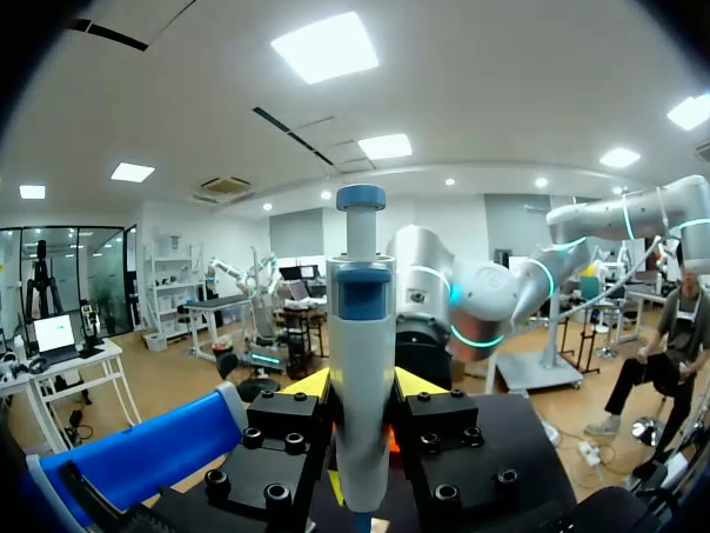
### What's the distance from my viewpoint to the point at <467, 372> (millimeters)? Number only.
2239

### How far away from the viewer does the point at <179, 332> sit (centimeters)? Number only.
350.8

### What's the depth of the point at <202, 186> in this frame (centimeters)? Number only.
345.8

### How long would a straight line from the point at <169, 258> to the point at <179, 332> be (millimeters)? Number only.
1319

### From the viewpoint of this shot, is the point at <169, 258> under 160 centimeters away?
No

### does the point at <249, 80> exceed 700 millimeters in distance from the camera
Yes

